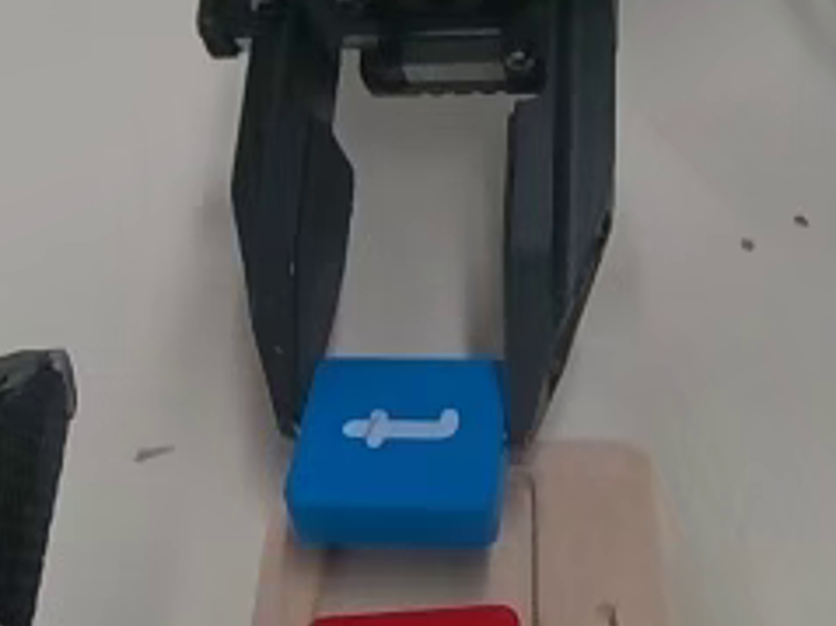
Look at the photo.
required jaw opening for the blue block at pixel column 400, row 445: 0.032 metres.
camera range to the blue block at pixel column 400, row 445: 0.210 metres.
